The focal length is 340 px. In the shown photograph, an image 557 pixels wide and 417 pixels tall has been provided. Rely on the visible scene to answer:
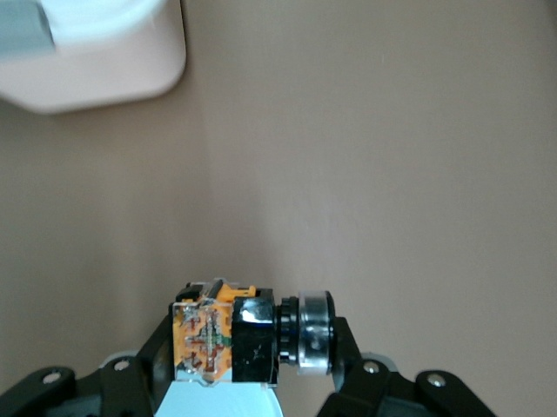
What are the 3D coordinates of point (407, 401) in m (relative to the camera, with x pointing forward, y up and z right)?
(0.101, -0.058, 0.039)

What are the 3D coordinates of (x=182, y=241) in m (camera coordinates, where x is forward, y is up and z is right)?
(0.355, -0.033, -0.104)

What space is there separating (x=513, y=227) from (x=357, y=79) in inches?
9.19

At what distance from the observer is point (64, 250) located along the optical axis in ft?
1.16

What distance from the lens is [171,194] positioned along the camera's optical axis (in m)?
0.36

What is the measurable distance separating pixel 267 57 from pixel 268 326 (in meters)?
0.33

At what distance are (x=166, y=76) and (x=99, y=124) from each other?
3.74 inches

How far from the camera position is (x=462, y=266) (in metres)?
0.35

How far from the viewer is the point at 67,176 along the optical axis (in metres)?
0.36

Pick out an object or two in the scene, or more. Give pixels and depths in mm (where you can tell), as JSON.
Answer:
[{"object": "light blue plate", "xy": [223, 405]}, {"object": "orange switch", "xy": [228, 336], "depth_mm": 134}, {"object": "white box", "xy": [95, 52], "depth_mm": 258}]

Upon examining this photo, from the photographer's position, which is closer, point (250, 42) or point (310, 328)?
point (310, 328)

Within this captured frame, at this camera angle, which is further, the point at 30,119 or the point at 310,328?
the point at 30,119

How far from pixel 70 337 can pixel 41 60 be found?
26.3cm

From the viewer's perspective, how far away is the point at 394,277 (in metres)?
0.35

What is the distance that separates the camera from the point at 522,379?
0.34m

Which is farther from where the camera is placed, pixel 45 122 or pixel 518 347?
pixel 45 122

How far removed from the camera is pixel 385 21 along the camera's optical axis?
0.39m

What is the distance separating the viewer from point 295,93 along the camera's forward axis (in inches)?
14.73
